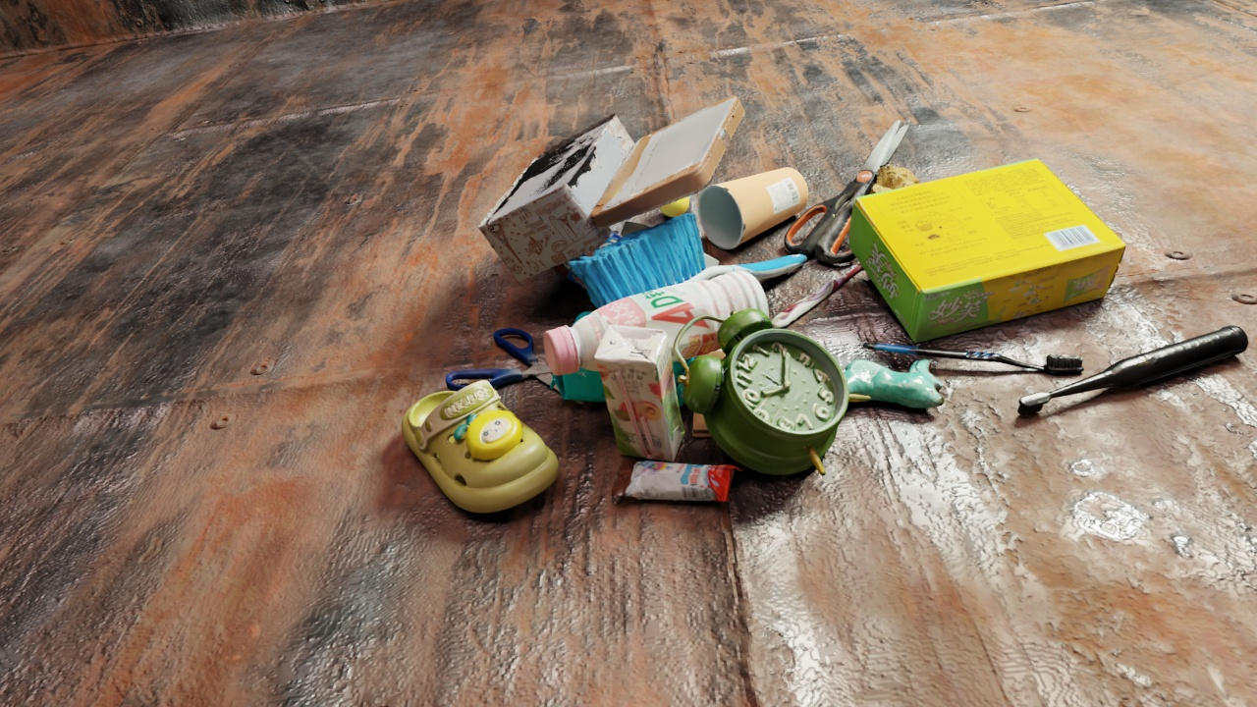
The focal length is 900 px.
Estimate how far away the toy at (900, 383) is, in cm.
79.7
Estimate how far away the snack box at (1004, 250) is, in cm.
90.1
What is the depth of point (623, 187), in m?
0.903
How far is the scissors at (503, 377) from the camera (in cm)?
91.1
